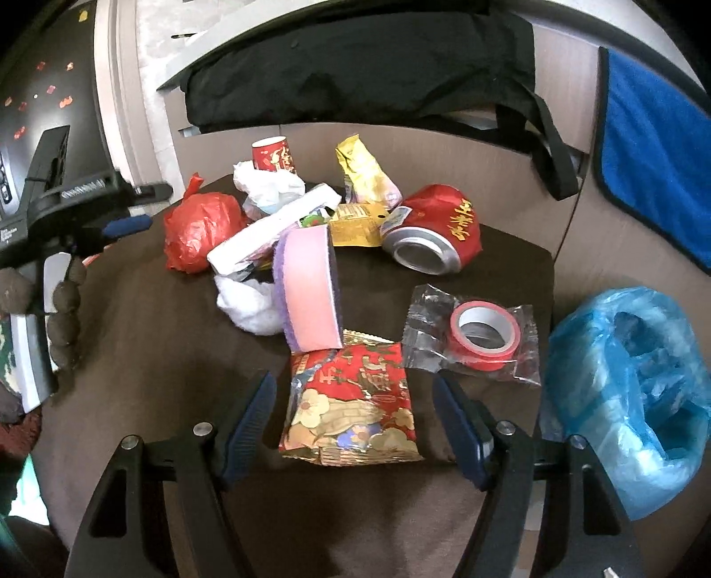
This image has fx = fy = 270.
From this vantage point, how far off is pixel (387, 266)?
The photo places pixel (387, 266) at a depth of 9 inches.
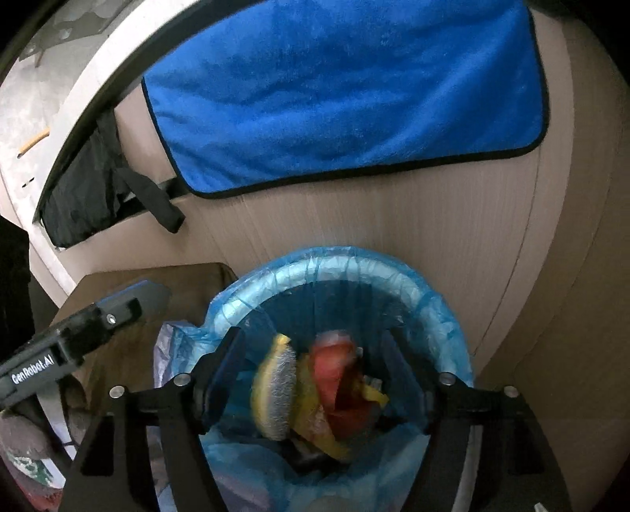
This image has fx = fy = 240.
From this vantage point, how far off is pixel (152, 122)?
The photo places pixel (152, 122) at a depth of 7 inches.
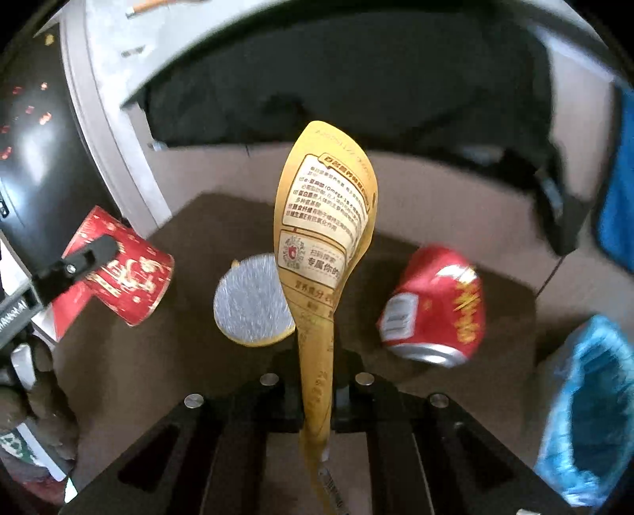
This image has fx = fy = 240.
From this vantage point, how far off is pixel (332, 150)?
The photo places pixel (332, 150) at a depth of 3 inches.
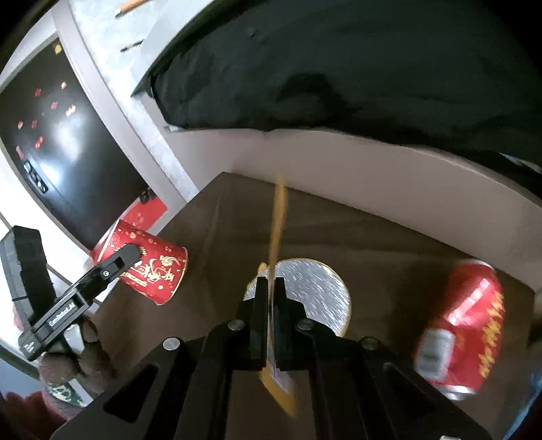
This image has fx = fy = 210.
From this vantage point, how far off is pixel (244, 245)?
The photo places pixel (244, 245) at a depth of 11 inches.
